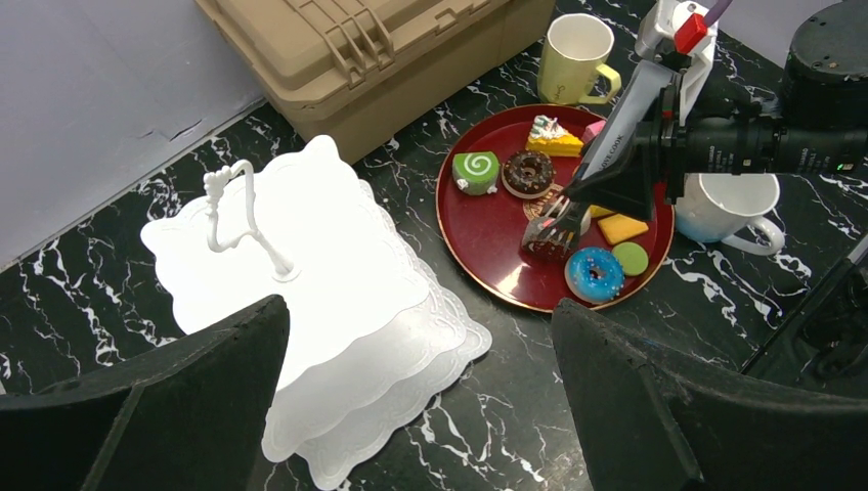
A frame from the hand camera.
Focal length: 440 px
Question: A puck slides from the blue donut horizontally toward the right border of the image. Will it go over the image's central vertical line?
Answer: no

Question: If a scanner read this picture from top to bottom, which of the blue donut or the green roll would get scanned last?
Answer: the blue donut

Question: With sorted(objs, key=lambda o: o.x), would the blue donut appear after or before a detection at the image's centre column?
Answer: after

